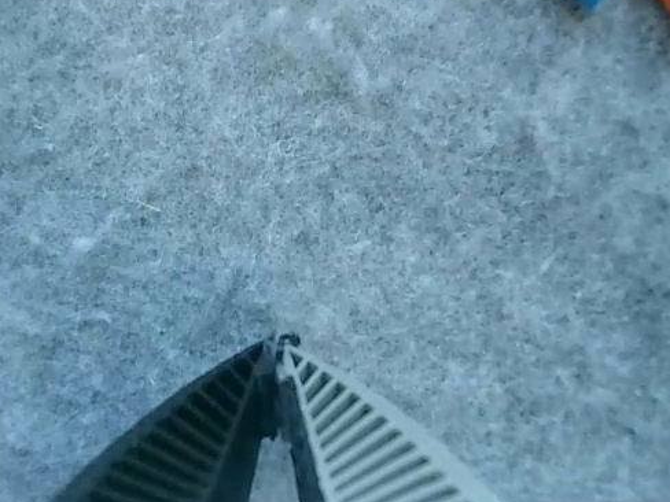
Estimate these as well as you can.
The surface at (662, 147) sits 13.5 cm from the camera.
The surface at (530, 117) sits 13.6 cm from the camera.
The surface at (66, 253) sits 13.4 cm from the camera.
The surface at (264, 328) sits 13.2 cm from the camera.
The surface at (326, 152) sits 13.6 cm from the camera.
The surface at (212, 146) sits 13.6 cm from the camera.
